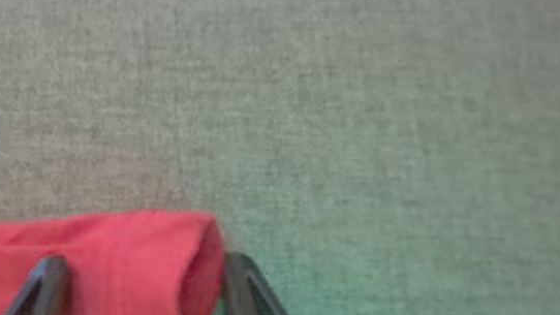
Between the surface at (214,254) and the surface at (391,120), the distance is 48 millimeters.
Between the surface at (128,8) and the surface at (190,27), the distance is 16 millimeters.
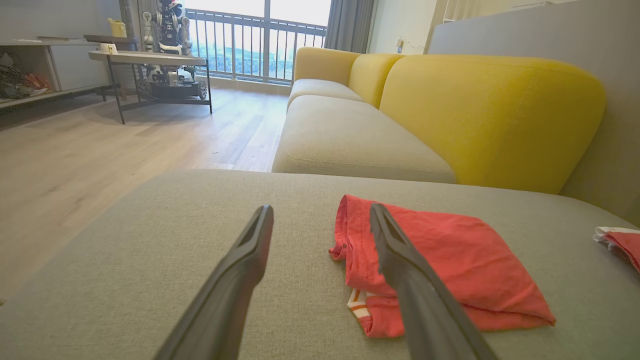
Between the surface at (542,54) and the surface at (389,37), the distance is 2027 millimeters.
Between the surface at (250,111) and the surface at (478,204), the distance is 2465 millimeters.
